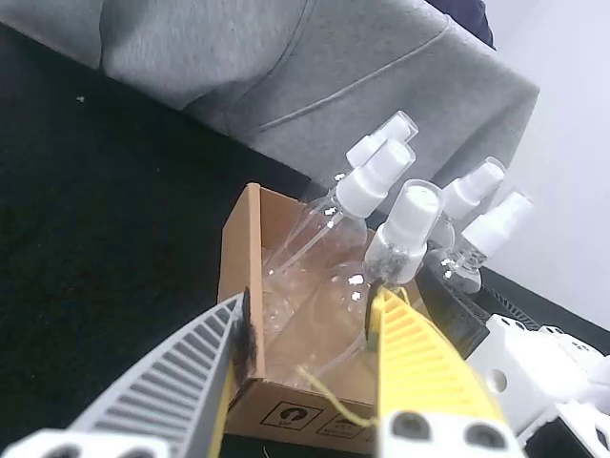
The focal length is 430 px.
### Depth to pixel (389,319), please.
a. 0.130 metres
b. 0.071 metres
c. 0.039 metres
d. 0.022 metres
a

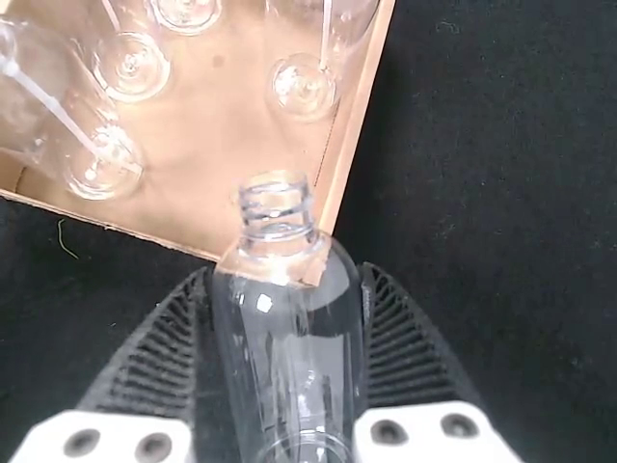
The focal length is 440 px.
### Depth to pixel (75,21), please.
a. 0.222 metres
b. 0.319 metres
a

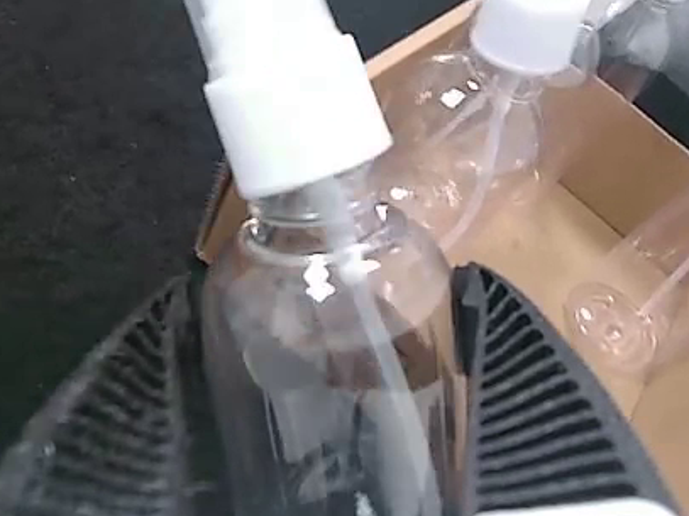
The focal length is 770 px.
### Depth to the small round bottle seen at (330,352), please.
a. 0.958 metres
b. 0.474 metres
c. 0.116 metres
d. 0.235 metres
c

